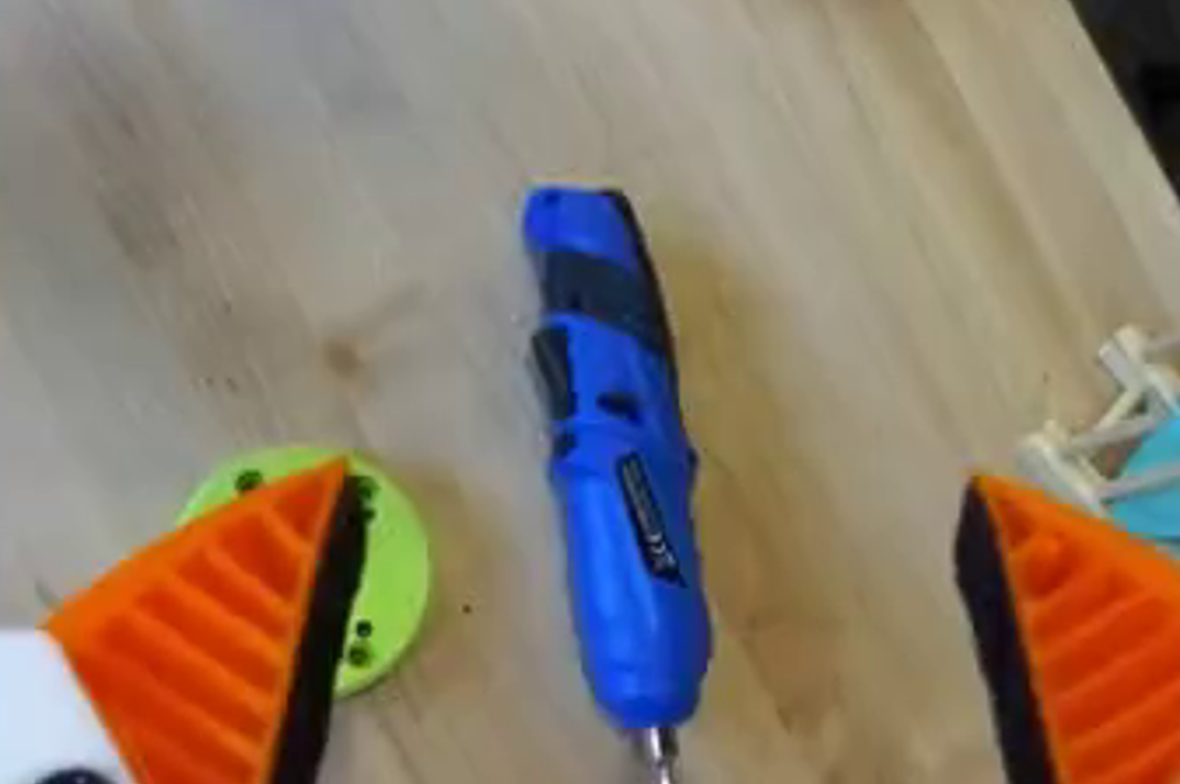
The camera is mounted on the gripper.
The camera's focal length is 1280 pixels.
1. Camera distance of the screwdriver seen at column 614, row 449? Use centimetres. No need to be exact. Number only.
46
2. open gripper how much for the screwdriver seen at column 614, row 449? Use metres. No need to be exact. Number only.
0.05
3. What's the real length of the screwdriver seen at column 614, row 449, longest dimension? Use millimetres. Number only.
201
